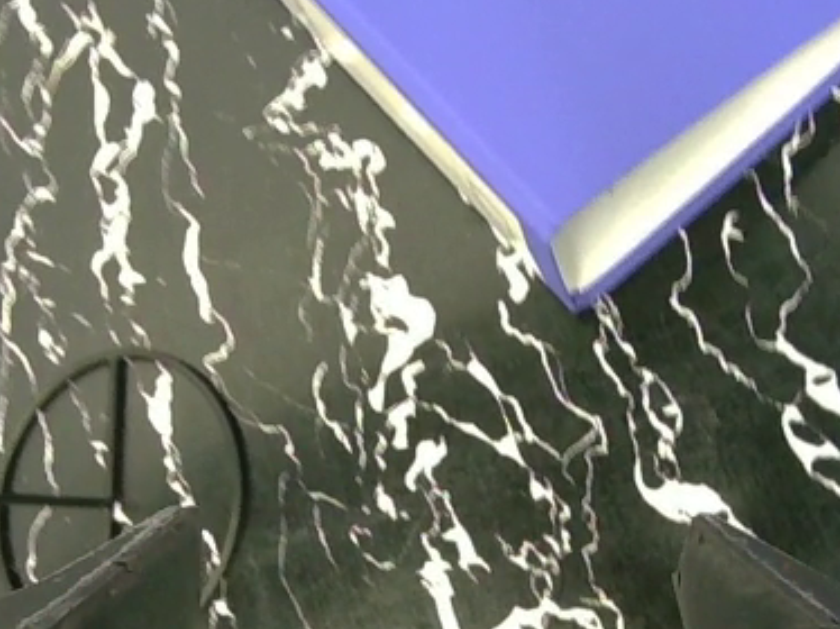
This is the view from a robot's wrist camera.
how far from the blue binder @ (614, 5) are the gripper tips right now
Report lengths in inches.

~8.7 inches.

